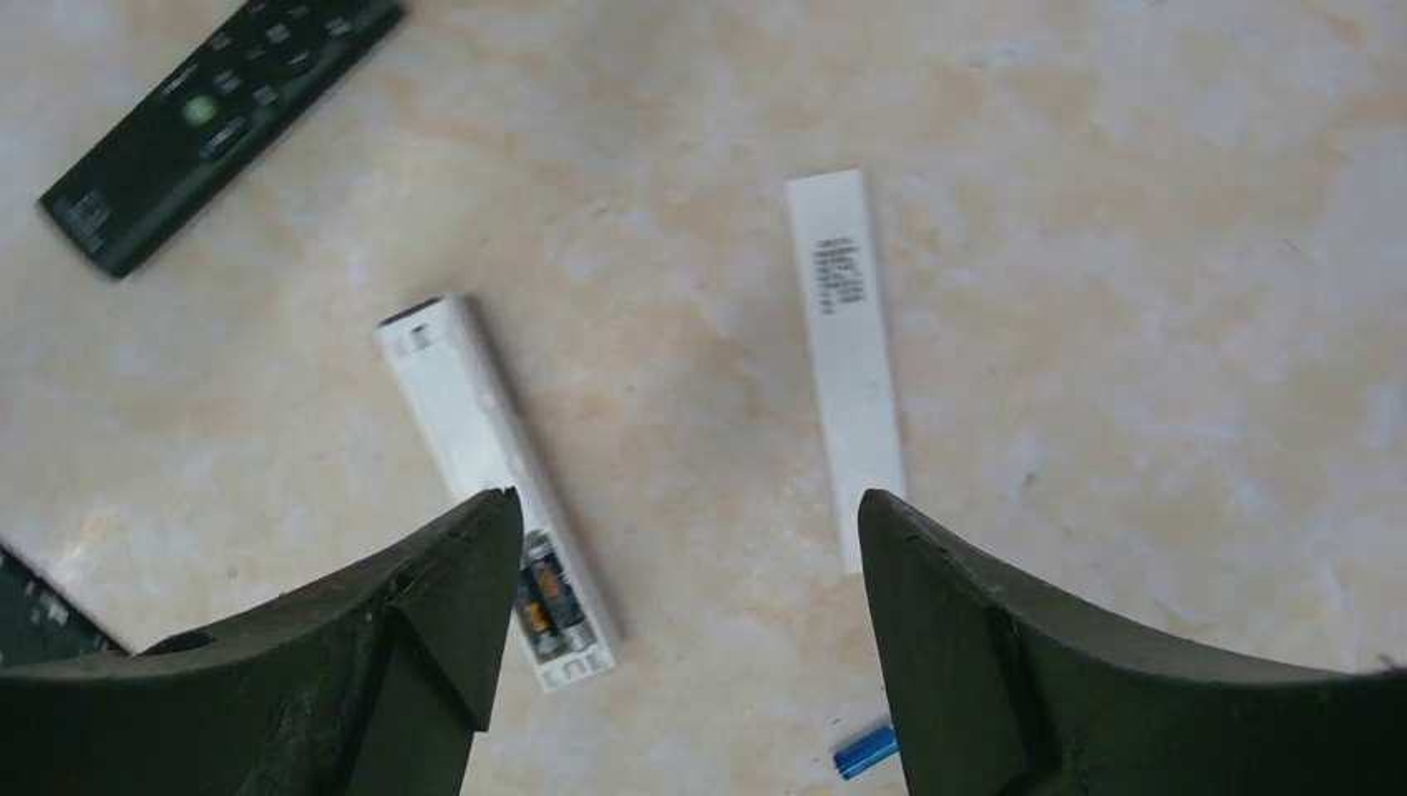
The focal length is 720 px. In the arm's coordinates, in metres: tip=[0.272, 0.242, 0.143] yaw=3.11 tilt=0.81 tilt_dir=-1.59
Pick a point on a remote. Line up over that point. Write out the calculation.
Remote: pixel (281, 50)
Spot straight below the gripper: (696, 434)
Offset right in the image ≈ -0.148 m
Offset up in the image ≈ 0.139 m
Image right, in the arm's axes = (cos(yaw), sin(yaw)) = (cos(3.11), sin(3.11)) = (-1.000, 0.032)
Image up, in the arm's axes = (-sin(yaw), cos(yaw)) = (-0.032, -1.000)
Move = offset right × image right + offset up × image up = -0.148 × (-1.000, 0.032) + 0.139 × (-0.032, -1.000) = (0.144, -0.144) m
Target = tip + move = (0.272, 0.242) + (0.144, -0.144) = (0.416, 0.098) m
Length of the move = √(0.144² + (-0.144)²) = 0.204 m
Lined up to begin with (within 0.02 m)? 0.204 ≥ 0.02, so no
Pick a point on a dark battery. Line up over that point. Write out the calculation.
Dark battery: pixel (535, 621)
Spot straight below the gripper: (696, 434)
Offset right in the image ≈ -0.059 m
Offset up in the image ≈ -0.067 m
Image right, in the arm's axes = (cos(yaw), sin(yaw)) = (cos(3.11), sin(3.11)) = (-1.000, 0.032)
Image up, in the arm's axes = (-sin(yaw), cos(yaw)) = (-0.032, -1.000)
Move = offset right × image right + offset up × image up = -0.059 × (-1.000, 0.032) + (-0.067) × (-0.032, -1.000) = (0.061, 0.065) m
Target = tip + move = (0.272, 0.242) + (0.061, 0.065) = (0.333, 0.307) m
Length of the move = √(0.061² + 0.065²) = 0.089 m
Lined up to begin with (within 0.02 m)? 0.089 ≥ 0.02, so no
